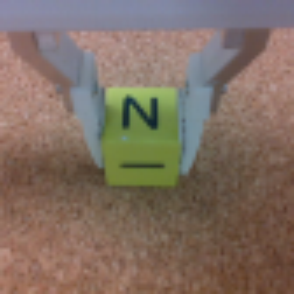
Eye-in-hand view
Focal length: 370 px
Operator: Is the yellow block's width under 50 millimetres?
Robot: yes
Operator: Tell me how far into the scene the yellow block sits, measured from the camera.
Robot: approx. 166 millimetres
Operator: Length of the yellow block?
Robot: approx. 48 millimetres
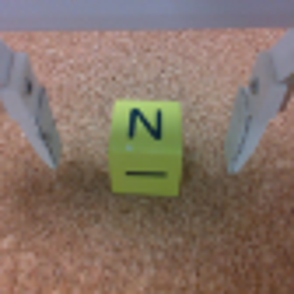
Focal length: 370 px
Operator: Tell me how far into the scene the yellow block sits, measured from the camera.
Robot: approx. 170 millimetres
